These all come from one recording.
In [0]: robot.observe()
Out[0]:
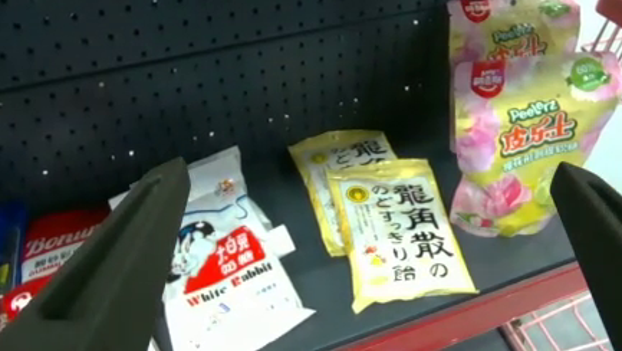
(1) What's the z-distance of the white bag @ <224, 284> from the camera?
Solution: 464 millimetres
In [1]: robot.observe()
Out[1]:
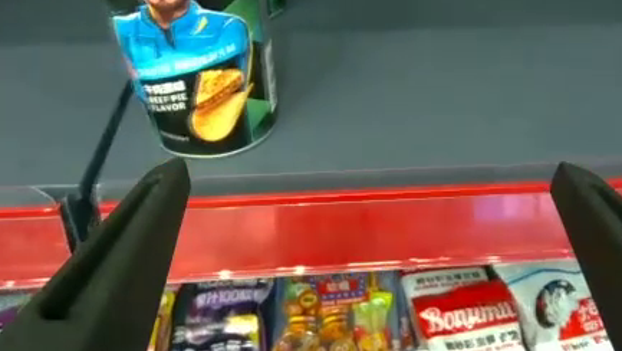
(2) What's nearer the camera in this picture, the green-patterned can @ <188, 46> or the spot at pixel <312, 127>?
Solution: the green-patterned can @ <188, 46>
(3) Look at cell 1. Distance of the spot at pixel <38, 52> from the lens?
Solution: 306 millimetres
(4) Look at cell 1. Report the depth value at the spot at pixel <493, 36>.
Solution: 306 millimetres
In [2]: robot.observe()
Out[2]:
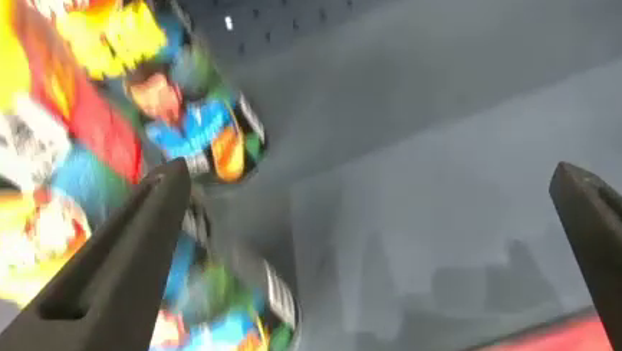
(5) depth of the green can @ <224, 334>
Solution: 200 millimetres
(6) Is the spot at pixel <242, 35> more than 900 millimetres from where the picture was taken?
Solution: nope
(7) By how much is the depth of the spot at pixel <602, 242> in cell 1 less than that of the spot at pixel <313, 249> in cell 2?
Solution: 186 millimetres
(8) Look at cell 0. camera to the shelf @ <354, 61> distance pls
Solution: 589 millimetres
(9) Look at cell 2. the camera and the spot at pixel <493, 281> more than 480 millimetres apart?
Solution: nope
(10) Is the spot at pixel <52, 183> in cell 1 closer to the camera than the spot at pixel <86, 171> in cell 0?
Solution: yep
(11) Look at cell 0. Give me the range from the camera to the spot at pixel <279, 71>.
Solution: 568 millimetres
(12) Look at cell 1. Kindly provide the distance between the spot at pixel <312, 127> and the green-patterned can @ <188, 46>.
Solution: 73 millimetres
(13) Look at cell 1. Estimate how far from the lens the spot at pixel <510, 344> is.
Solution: 531 millimetres
